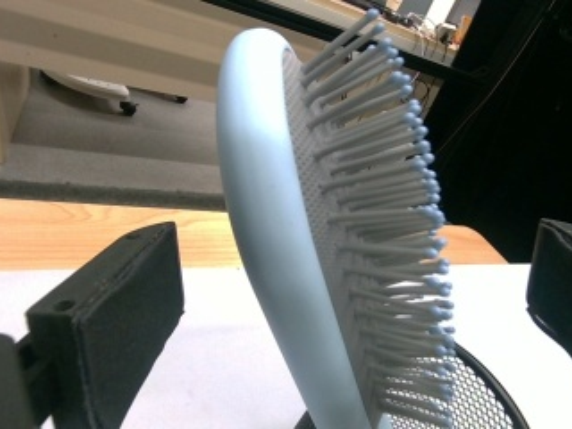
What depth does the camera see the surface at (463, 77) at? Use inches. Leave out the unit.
45.6
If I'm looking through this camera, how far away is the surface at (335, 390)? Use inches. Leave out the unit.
2.8
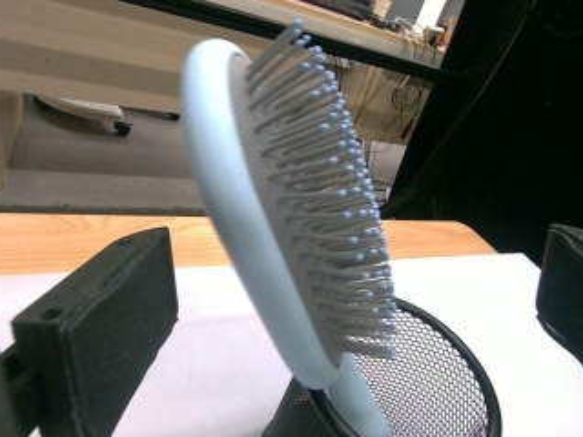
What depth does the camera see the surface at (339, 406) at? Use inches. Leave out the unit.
5.6
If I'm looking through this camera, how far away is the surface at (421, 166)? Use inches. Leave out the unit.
56.1
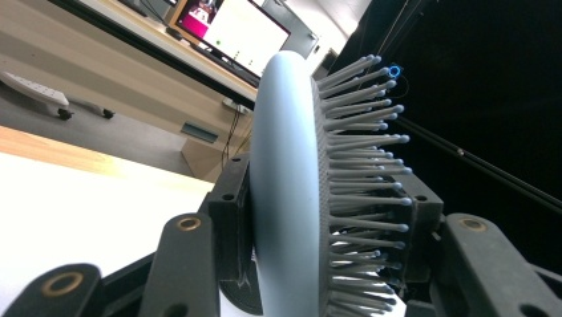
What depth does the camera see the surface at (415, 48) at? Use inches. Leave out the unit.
57.3
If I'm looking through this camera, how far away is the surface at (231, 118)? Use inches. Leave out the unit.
64.2
